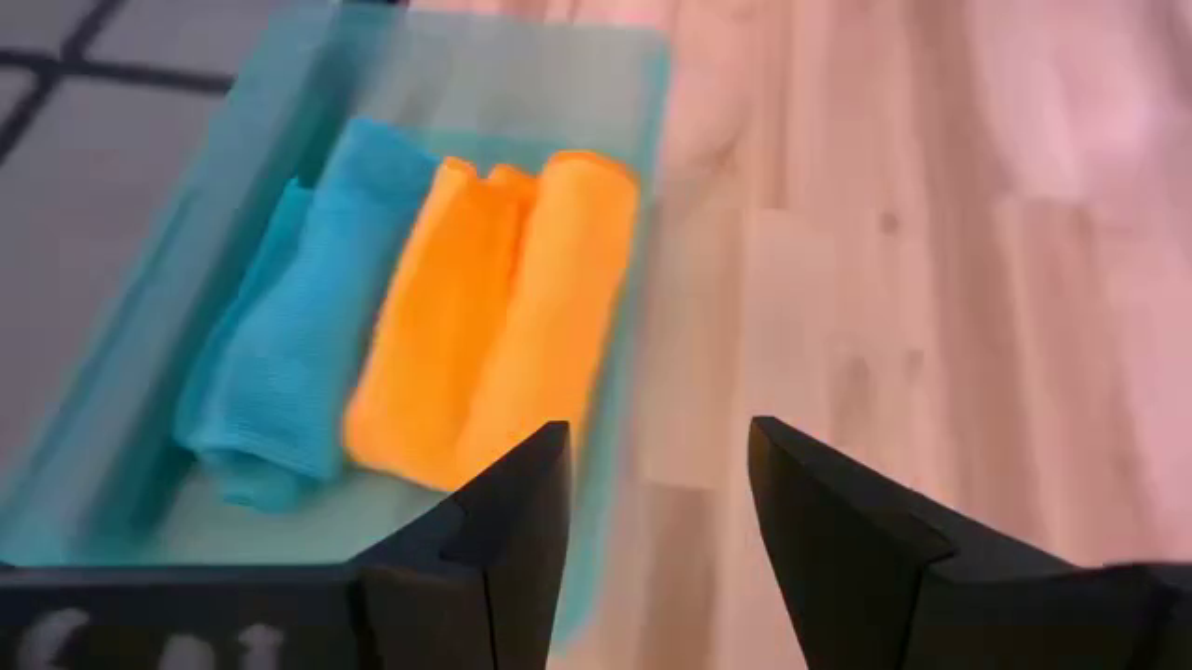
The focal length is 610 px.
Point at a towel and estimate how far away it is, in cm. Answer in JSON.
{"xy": [274, 373], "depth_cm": 23.5}
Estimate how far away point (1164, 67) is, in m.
0.340
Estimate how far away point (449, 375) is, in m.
0.248
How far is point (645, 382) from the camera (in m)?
0.265
